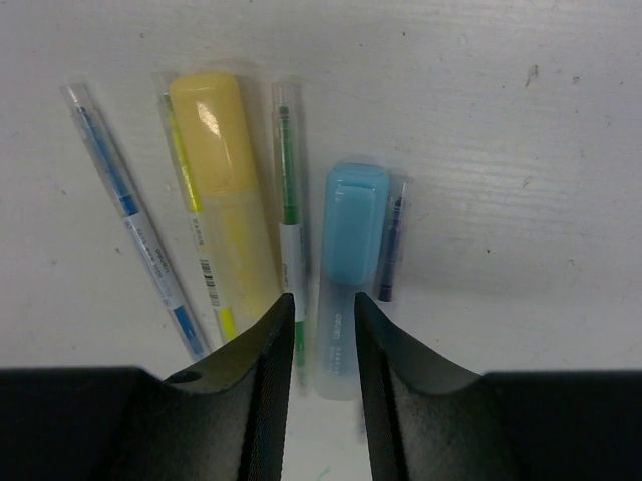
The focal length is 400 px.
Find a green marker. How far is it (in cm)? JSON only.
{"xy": [284, 90], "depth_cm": 14.1}
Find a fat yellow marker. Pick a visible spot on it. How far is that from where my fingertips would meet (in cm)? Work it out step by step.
Where the fingertips would meet: at (325, 294), depth ≈ 14.9 cm
Fat yellow marker: at (206, 99), depth ≈ 13.1 cm
Ahead = object depth - fingertip depth = 13.1 - 14.9 = -1.8 cm
Right of the fingertips ≈ -4.0 cm
Down from the fingertips ≈ -6.7 cm
Total distance = √(ahead² + right² + down²) = √((-1.8)² + (-4.0)² + (-6.7)²) = 8.0 cm
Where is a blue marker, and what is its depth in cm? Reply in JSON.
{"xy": [355, 185], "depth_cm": 14.0}
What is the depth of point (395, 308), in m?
0.181
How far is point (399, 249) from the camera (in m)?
0.166
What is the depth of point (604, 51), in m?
0.126
